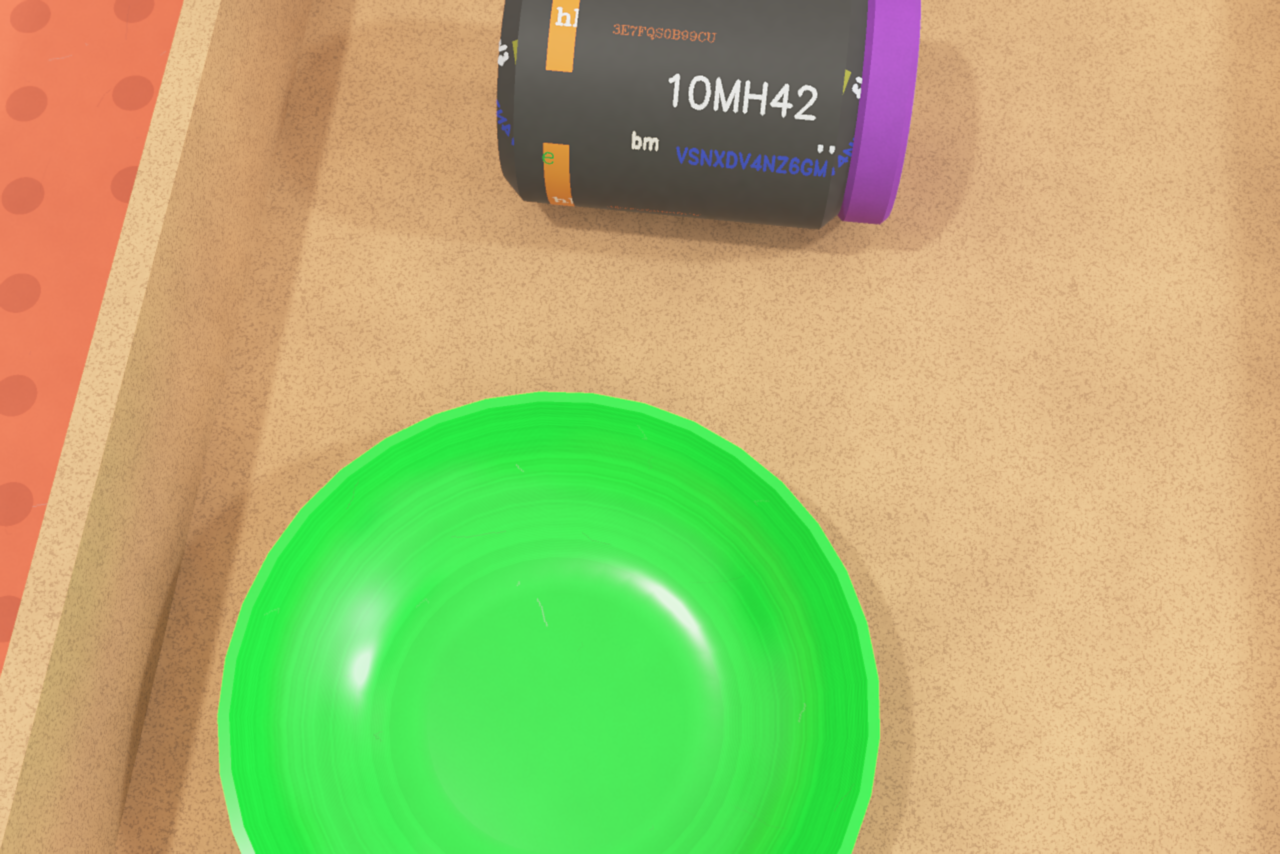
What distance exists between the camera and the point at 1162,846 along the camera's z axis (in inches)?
15.83

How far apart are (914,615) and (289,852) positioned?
185 millimetres

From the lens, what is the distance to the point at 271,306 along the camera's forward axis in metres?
0.463

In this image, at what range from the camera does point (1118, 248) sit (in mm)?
468

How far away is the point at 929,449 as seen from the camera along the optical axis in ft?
1.457

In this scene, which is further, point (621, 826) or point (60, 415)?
point (60, 415)

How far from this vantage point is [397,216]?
0.474m

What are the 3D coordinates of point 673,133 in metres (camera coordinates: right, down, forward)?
(0.009, -0.082, 0.410)

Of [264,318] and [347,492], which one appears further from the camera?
[264,318]

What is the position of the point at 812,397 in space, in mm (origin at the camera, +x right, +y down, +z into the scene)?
(53, -9, 451)

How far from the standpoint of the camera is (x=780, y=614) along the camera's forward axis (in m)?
0.408

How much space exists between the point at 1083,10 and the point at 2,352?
14.76 inches

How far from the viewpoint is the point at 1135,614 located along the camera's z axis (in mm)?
425

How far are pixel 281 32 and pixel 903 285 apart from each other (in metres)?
0.217

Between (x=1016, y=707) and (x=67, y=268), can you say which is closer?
(x=1016, y=707)

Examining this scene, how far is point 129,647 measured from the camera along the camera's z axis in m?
0.399
